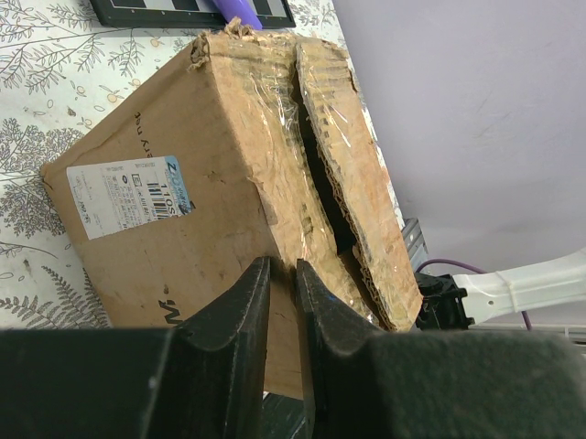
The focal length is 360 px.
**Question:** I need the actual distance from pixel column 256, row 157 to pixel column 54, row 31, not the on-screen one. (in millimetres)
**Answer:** 276

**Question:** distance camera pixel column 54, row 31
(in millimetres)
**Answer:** 294

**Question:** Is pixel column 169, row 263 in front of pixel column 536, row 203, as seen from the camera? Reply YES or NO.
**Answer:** YES

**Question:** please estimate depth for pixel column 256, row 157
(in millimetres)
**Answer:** 135

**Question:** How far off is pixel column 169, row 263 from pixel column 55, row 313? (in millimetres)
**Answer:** 141

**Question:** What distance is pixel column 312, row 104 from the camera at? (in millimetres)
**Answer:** 163

